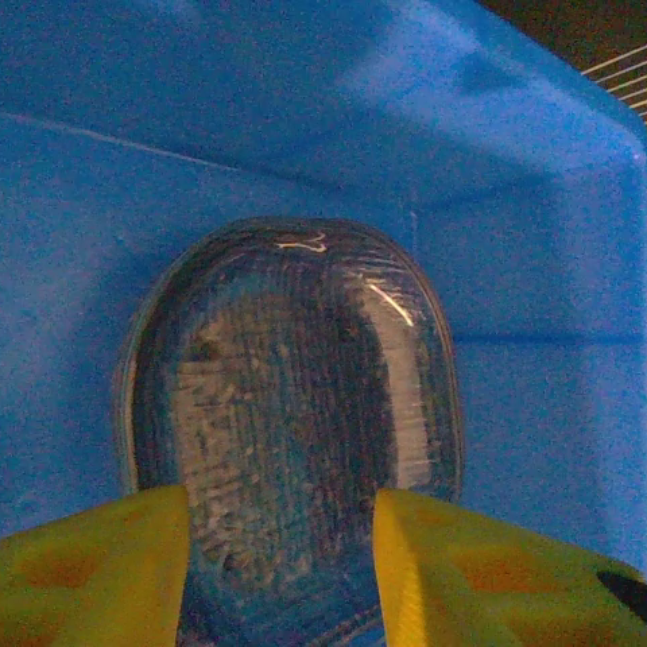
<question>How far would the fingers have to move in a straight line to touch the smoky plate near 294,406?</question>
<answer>Approx. 91 millimeters</answer>
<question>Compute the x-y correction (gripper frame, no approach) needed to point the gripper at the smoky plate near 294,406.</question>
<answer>5 millimeters to the right; 36 millimeters down</answer>
